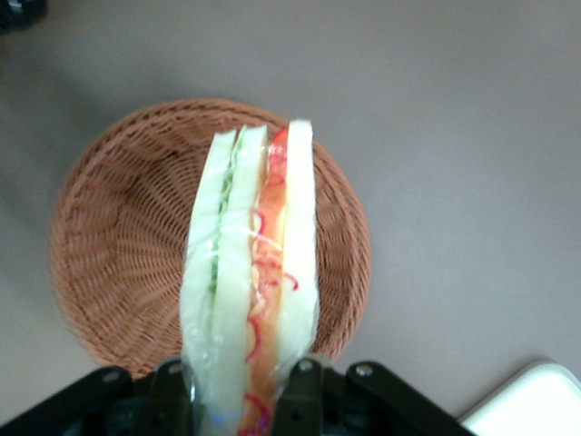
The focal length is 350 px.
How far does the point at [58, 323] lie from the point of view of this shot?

The depth is 386 millimeters.

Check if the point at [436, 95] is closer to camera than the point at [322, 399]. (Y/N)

N

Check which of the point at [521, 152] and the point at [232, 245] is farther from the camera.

It would be the point at [521, 152].

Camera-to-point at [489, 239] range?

Roughly 371 millimeters from the viewpoint.

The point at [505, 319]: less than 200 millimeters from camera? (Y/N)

N

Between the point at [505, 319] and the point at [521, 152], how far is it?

My estimate is 181 millimeters.

